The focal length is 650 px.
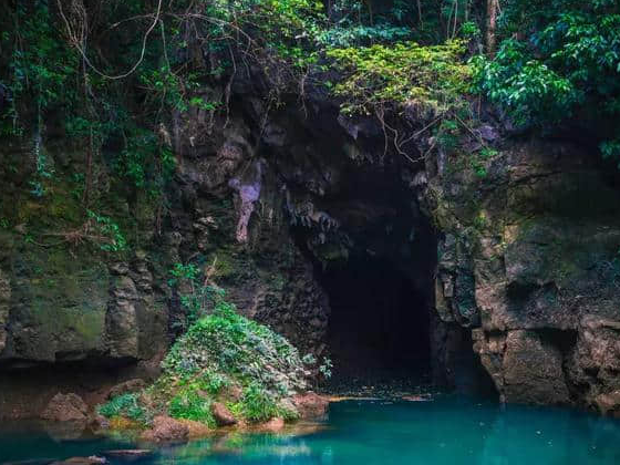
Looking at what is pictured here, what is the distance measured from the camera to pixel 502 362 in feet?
37.4

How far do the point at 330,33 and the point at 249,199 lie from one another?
356 centimetres

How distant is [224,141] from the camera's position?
41.4ft

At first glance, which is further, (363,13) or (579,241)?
(363,13)

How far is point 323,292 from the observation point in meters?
15.5

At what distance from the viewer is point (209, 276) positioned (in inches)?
481

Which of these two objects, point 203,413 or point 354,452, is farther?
point 203,413

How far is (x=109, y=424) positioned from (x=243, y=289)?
180 inches

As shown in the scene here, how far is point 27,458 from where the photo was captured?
634 cm

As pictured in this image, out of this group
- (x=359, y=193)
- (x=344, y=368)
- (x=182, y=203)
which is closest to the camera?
(x=182, y=203)

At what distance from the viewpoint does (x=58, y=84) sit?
943cm

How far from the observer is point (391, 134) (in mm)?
13177

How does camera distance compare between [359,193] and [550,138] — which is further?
[359,193]

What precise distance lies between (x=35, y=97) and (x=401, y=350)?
44.5 ft

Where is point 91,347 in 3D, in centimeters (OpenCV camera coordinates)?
(-316, 166, 937)

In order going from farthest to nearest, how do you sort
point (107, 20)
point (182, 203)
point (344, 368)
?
point (344, 368) > point (182, 203) > point (107, 20)

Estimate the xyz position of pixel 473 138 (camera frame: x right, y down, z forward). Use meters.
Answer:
(3.08, -1.77, 12.19)

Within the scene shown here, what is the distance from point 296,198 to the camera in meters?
13.9

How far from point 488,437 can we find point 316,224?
6.97 meters

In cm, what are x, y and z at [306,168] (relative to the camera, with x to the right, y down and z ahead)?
(-8, -135, 1373)

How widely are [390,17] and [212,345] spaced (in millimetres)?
7619

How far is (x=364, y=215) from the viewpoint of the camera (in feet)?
49.1

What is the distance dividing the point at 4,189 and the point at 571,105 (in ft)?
28.3
